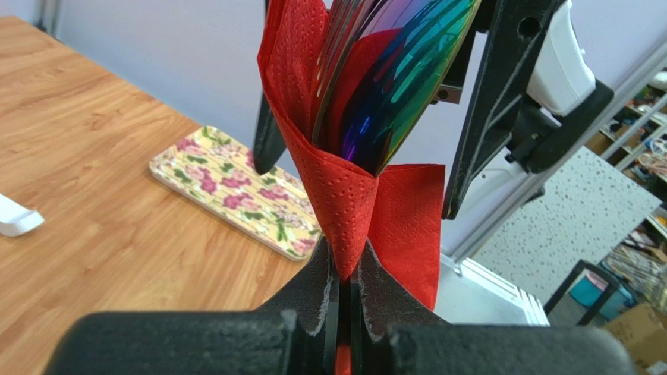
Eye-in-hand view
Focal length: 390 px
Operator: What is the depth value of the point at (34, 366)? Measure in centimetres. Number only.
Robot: 35.9
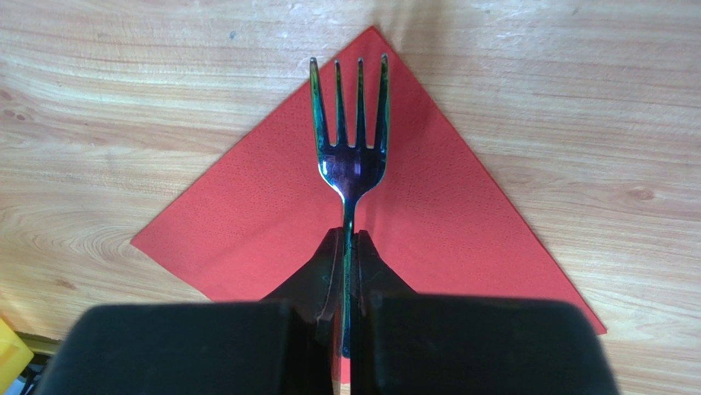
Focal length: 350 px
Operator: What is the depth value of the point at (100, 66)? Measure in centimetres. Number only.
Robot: 14.2
